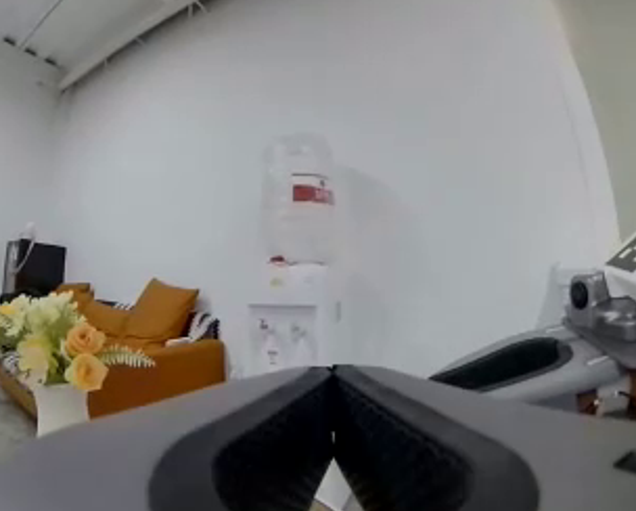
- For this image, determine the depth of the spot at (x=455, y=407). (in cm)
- Its depth is about 7.3 cm.
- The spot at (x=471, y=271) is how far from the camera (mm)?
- Its depth is about 1061 mm.
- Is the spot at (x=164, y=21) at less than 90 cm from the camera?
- no
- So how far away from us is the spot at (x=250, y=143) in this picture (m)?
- Roughly 1.521 m from the viewpoint.
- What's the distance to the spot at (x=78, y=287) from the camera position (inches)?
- Estimated at 79.0 in.
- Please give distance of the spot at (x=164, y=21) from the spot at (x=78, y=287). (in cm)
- Somewhere around 223.3 cm.
